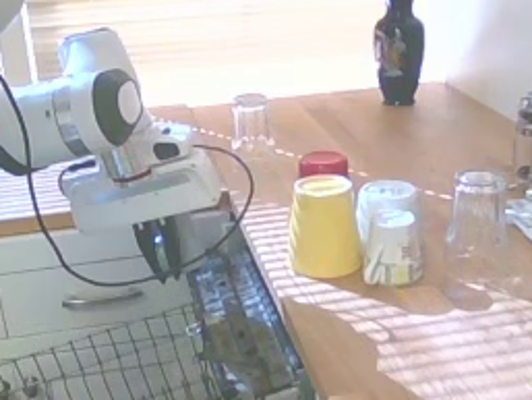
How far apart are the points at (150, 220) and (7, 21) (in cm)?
39.4
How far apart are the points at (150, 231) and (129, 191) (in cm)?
6.3
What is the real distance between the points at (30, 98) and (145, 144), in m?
0.157
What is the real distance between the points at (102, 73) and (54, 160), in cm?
11.6
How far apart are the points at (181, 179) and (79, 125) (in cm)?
18.6
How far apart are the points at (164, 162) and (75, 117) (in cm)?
16.1
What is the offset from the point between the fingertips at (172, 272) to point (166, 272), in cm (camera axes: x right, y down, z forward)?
-0.7, -0.1, -1.2
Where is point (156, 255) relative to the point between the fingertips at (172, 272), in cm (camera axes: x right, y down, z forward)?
-2.0, -2.4, -2.2
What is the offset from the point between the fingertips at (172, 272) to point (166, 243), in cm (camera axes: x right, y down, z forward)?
-0.5, -4.1, -3.2
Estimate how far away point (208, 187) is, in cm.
103.5
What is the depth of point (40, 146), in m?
0.907
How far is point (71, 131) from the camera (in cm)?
89.4
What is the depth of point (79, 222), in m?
1.077
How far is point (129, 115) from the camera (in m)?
0.923
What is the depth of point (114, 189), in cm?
105.5
